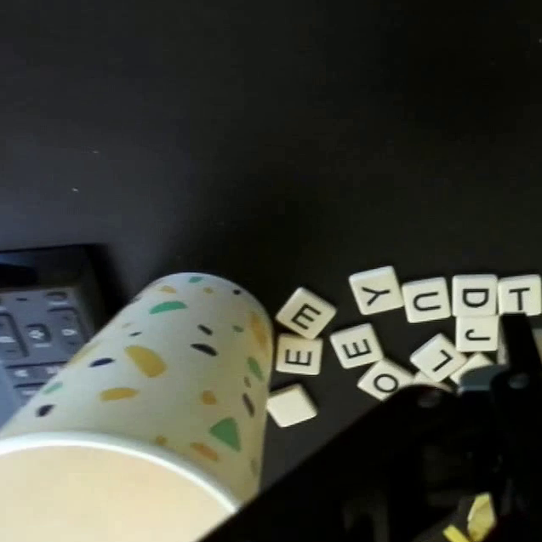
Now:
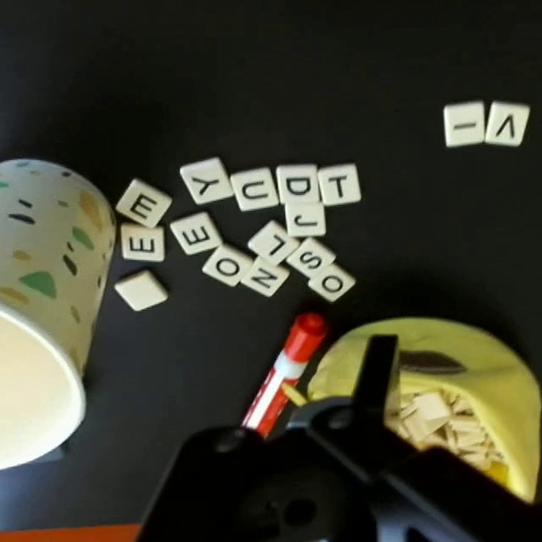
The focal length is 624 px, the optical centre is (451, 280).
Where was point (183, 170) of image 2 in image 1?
[352, 279]
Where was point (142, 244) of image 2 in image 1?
[298, 357]
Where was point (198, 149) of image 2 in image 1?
[374, 259]
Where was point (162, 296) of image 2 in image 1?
[311, 412]
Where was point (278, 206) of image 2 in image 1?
[449, 319]
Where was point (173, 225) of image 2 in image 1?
[333, 336]
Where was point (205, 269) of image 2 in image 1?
[361, 384]
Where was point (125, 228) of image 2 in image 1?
[283, 339]
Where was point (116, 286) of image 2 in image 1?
[266, 401]
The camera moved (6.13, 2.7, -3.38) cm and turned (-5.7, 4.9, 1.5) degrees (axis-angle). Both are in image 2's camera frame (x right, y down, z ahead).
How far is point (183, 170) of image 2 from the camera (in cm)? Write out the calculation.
In image 1: (352, 279)
Lens distortion: small
Corrected for the turn = (352, 279) rotated by (5.7, -4.9, -1.5) degrees = (295, 219)
Parallax in x = 295 - 183 = 112 px
Pixels from centre = 295 - 451 = -156 px
Depth = (focal length · move right - pixels from centre · move ahead) / parallax = (624 · 6.13 - (-156) · (-3.38)) / 112 = (3825.12 - 527.28) / 112 = 3297.84 / 112 = 29.4 cm
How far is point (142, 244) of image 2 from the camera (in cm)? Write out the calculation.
In image 1: (298, 357)
Lens distortion: small
Corrected for the turn = (298, 357) rotated by (5.7, -4.9, -1.5) degrees = (243, 300)
Parallax in x = 243 - 142 = 101 px
Pixels from centre = 243 - 451 = -208 px
Depth = (focal length · move right - pixels from centre · move ahead) / parallax = (624 · 6.13 - (-208) · (-3.38)) / 101 = (3825.12 - 703.04) / 101 = 3122.08 / 101 = 30.9 cm
